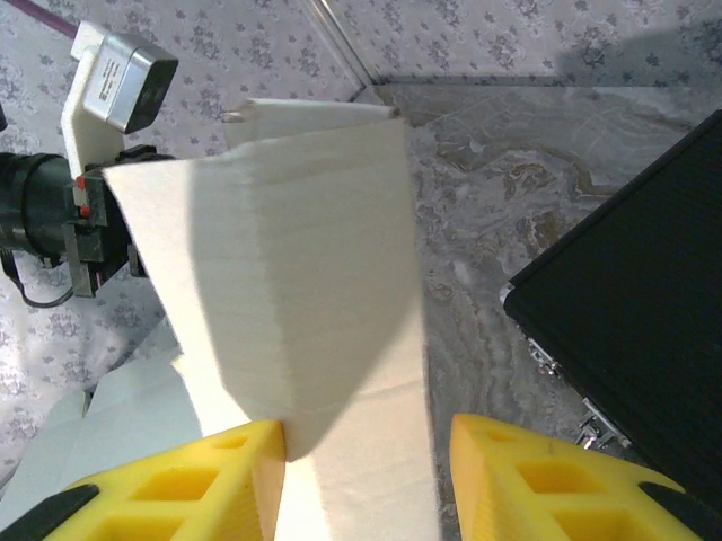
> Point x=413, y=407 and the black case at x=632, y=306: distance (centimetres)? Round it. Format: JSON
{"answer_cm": 21}
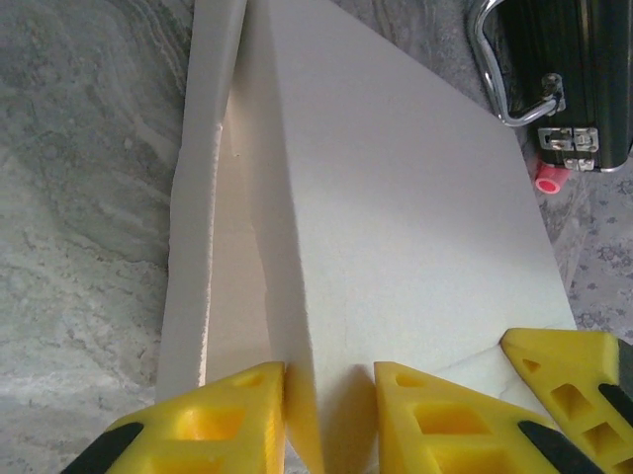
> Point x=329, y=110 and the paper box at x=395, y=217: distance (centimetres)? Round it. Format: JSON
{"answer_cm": 4}
